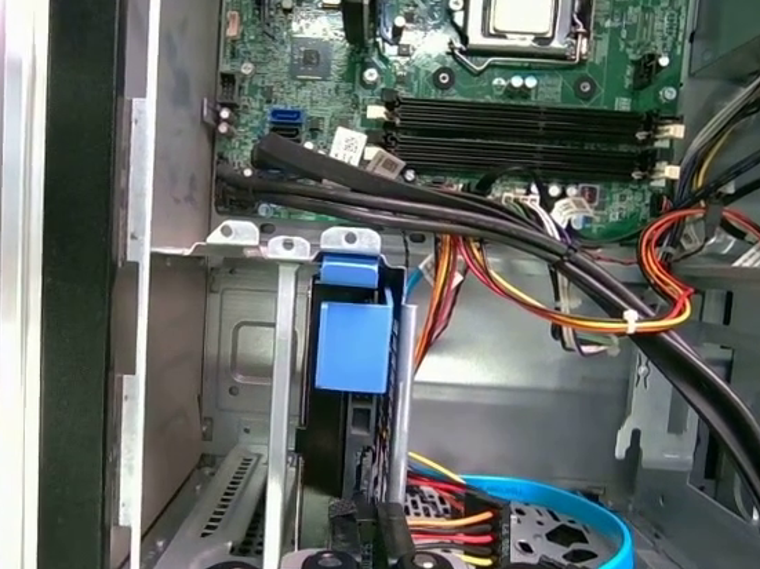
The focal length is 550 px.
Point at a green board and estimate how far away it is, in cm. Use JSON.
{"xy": [642, 2], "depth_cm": 28.5}
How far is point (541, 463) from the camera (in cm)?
32.2
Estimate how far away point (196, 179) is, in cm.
27.6
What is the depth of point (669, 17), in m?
0.285
